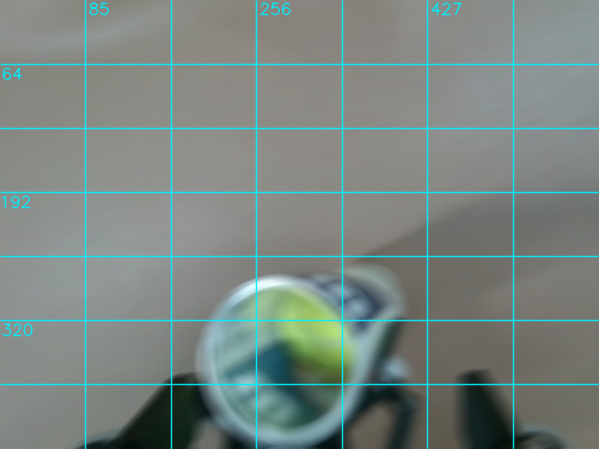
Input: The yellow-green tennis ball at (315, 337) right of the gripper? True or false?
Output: false
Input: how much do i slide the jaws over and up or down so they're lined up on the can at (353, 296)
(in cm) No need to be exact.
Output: right: 1 centimetre and up: 1 centimetre
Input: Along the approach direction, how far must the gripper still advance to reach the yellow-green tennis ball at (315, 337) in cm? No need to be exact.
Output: around 9 centimetres
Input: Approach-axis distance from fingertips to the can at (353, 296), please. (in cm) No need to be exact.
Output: around 7 centimetres
